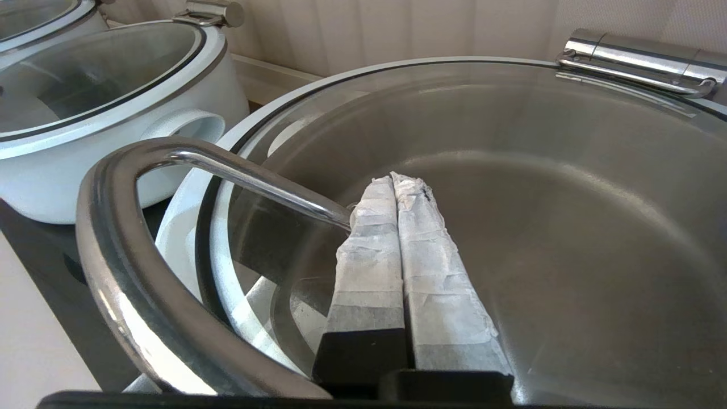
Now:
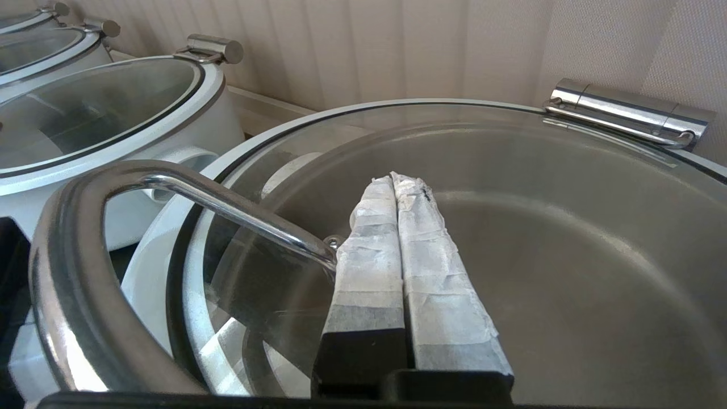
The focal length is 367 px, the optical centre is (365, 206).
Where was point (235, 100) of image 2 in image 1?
[238, 66]
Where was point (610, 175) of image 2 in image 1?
[626, 126]
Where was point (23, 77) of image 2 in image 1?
[20, 45]
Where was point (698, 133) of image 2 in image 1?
[720, 80]
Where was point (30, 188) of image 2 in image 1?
[30, 152]
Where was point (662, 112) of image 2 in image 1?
[683, 59]
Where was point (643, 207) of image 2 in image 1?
[659, 157]
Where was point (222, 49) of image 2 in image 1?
[223, 11]
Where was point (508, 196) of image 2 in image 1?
[519, 152]
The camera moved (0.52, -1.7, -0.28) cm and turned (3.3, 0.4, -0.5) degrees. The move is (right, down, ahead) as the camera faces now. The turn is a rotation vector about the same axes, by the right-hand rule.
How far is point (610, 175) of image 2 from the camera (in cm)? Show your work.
Match in image 1: (626, 126)
Lens distortion: small
Corrected for the turn = (626, 126) rotated by (-3.3, -0.4, 0.5) degrees = (620, 150)
Shift in y = 150 − 175 = -25 px
Pixels from centre = 150 − 206 = -56 px
Depth = (focal length × move down − pixels from centre × move ahead) / shift = (367 × (-1.7) − (-56) × (-0.28)) / (-25) = (-623.9 − 15.68) / (-25) = -639.58 / (-25) = 25.6 cm
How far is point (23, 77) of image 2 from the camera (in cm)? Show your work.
Match in image 1: (20, 45)
Lens distortion: small
Corrected for the turn = (20, 45) rotated by (-3.3, -0.4, 0.5) degrees = (25, 66)
Shift in y = 66 − 77 = -11 px
Pixels from centre = 66 − 206 = -140 px
Depth = (focal length × move down − pixels from centre × move ahead) / shift = (367 × (-1.7) − (-140) × (-0.28)) / (-11) = (-623.9 − 39.2) / (-11) = -663.1 / (-11) = 60.3 cm
